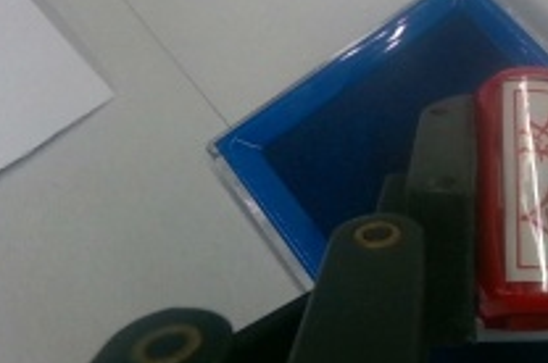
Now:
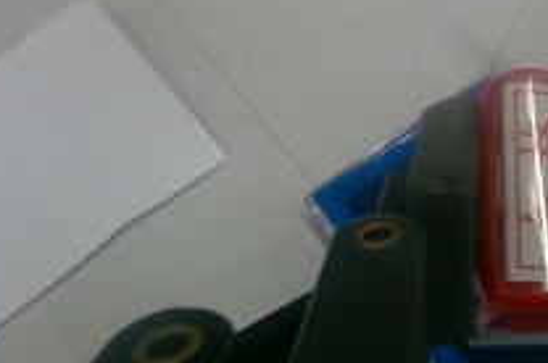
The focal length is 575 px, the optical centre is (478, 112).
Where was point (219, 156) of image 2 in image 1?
[104, 92]
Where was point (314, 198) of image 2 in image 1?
[218, 145]
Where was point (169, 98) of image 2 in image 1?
[36, 17]
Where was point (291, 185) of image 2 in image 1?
[198, 127]
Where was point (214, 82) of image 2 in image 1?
out of view
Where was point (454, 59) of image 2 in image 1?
out of view
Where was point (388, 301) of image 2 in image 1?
on the gripper
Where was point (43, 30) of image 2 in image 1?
out of view
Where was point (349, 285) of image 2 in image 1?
on the gripper
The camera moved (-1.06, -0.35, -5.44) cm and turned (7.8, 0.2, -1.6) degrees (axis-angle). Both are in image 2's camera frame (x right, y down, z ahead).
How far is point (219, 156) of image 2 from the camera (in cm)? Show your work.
Same point in image 1: (104, 92)
Lens distortion: small
Corrected for the turn = (104, 92) rotated by (-7.8, -0.2, 1.6) degrees = (100, 160)
Shift in x = 100 - 219 = -119 px
Pixels from centre = 100 - 478 = -378 px
Depth = (focal length * move right - pixels from centre * move ahead) / shift = (575 * (-1.06) - (-378) * (-5.44)) / (-119) = (-609.5 - 2056.32) / (-119) = -2665.82 / (-119) = 22.4 cm
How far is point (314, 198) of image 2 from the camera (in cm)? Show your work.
Same point in image 1: (218, 145)
Lens distortion: small
Corrected for the turn = (218, 145) rotated by (-7.8, -0.2, 1.6) degrees = (209, 217)
Shift in x = 209 - 314 = -105 px
Pixels from centre = 209 - 478 = -269 px
Depth = (focal length * move right - pixels from centre * move ahead) / shift = (575 * (-1.06) - (-269) * (-5.44)) / (-105) = (-609.5 - 1463.36) / (-105) = -2072.86 / (-105) = 19.7 cm
